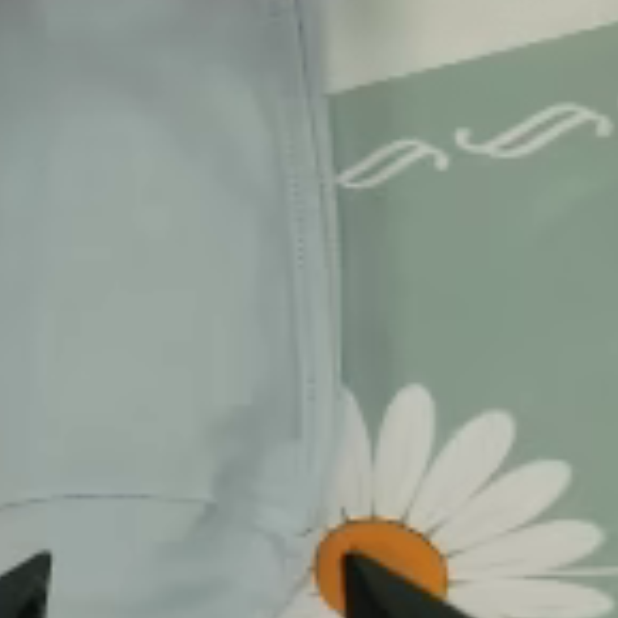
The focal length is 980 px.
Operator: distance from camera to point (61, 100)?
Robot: Roughly 26.8 cm
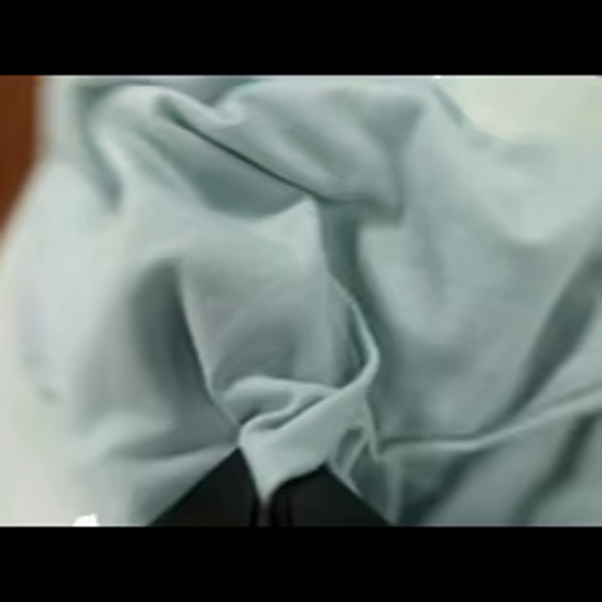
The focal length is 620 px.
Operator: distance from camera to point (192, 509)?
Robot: Roughly 13.8 cm
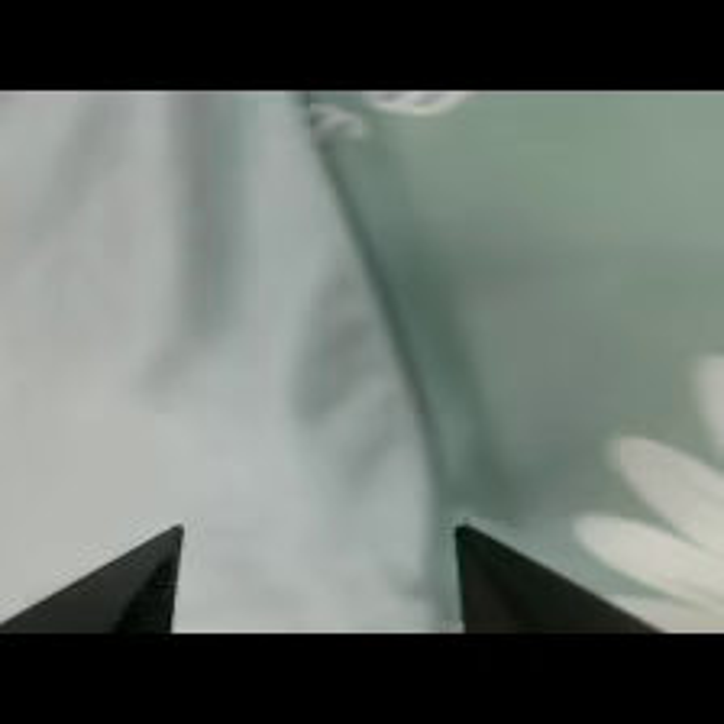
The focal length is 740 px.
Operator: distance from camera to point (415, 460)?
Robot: Roughly 17.0 cm
